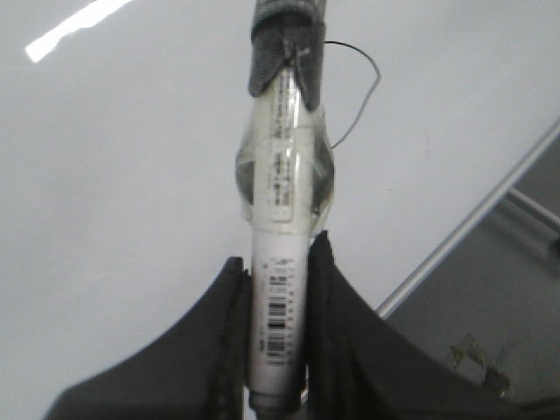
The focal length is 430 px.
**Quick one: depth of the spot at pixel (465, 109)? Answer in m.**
0.424 m.

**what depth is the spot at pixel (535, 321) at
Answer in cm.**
103.9 cm.

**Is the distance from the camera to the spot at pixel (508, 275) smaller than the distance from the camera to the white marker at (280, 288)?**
No.

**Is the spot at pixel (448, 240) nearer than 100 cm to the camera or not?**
Yes.

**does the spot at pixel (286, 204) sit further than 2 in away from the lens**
Yes.

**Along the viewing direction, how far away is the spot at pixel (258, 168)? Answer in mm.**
106 mm.

